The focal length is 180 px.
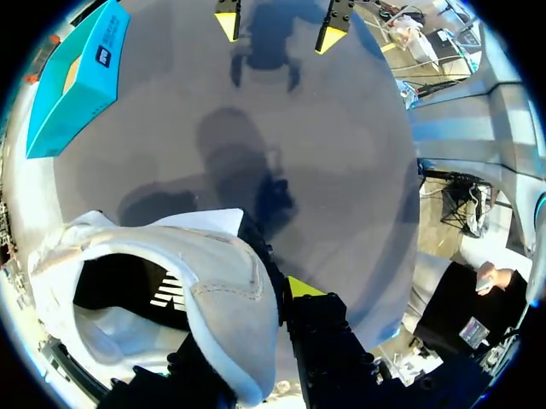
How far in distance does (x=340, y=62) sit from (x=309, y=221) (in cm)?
34.6

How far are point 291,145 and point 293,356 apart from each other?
1.894ft

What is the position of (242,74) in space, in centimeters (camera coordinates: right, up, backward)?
(-5.2, 24.1, -25.5)

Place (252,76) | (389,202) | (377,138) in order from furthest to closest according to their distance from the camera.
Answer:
1. (389,202)
2. (377,138)
3. (252,76)

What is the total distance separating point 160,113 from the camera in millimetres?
250

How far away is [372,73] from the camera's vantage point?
27.6 cm

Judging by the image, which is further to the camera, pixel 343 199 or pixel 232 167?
pixel 343 199

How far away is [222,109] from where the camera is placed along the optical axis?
0.27m

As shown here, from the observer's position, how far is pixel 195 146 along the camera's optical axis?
27.4 cm

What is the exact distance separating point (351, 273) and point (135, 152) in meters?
0.52

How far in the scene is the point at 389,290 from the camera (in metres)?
0.41

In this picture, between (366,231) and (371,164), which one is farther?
(366,231)

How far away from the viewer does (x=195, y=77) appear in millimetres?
244

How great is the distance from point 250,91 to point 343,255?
367mm

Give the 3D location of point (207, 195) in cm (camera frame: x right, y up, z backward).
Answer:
(-10.9, 2.3, -29.4)

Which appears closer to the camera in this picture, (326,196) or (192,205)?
(192,205)

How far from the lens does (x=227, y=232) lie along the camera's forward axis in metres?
0.12

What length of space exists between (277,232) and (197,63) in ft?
1.19

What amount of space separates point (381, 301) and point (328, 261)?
273mm

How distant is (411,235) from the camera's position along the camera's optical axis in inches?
14.77

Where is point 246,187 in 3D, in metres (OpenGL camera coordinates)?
(-0.041, 0.037, -0.300)

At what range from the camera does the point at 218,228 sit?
118 millimetres

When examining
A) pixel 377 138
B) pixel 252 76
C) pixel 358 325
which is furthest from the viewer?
pixel 358 325
